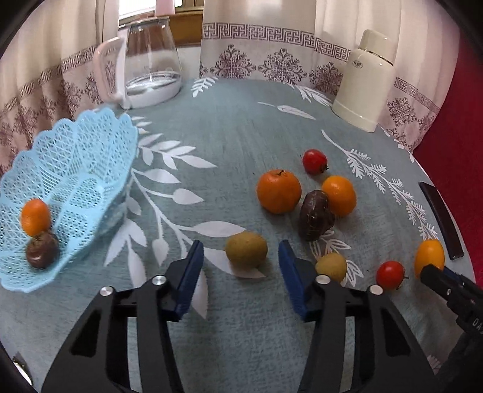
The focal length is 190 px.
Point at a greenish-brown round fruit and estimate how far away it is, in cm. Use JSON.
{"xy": [246, 250], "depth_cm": 11.9}
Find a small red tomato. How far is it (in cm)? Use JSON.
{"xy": [391, 274], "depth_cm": 10.8}
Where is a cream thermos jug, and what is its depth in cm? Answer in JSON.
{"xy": [365, 81], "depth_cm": 26.6}
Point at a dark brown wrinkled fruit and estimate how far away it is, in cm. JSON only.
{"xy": [315, 214], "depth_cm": 12.6}
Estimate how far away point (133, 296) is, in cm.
6.6
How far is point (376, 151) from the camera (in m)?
0.273
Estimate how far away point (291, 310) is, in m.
0.110
